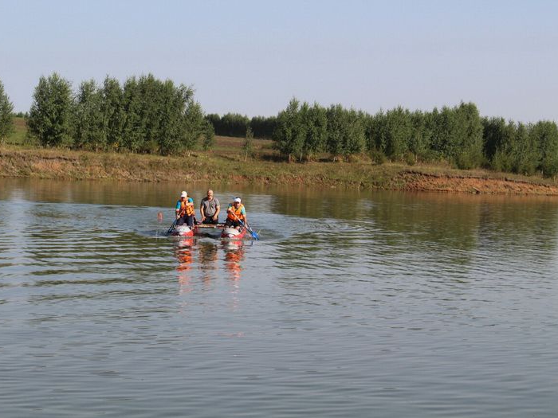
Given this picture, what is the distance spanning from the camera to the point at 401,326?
19450 millimetres

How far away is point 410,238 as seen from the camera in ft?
142

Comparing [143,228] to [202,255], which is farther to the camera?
[143,228]

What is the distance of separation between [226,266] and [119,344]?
1351 cm

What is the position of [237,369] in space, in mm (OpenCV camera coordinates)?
(-786, 3070, 14805)

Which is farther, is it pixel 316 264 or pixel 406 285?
pixel 316 264

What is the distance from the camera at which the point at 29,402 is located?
486 inches

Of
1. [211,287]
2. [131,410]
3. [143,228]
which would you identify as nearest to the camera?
[131,410]

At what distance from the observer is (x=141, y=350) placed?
15910mm

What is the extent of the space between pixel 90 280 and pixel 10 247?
905 centimetres

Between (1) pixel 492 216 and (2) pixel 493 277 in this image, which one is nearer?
(2) pixel 493 277

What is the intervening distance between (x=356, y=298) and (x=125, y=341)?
896 cm

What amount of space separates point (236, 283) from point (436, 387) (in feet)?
40.3

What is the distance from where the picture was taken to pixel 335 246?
38.3 metres

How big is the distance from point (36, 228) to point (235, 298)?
20399mm

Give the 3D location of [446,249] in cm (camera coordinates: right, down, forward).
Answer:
(842, 204, 3861)

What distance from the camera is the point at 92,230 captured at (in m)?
40.4

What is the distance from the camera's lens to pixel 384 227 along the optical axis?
5008 cm

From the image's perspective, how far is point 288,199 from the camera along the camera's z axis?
7781cm

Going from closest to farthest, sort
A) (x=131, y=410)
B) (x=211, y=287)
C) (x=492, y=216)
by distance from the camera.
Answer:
(x=131, y=410) < (x=211, y=287) < (x=492, y=216)

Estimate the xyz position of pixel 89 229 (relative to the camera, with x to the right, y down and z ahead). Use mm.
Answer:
(-9947, 1090, 40738)

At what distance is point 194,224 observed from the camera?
132 ft

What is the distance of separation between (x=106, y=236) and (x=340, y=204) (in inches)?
1491
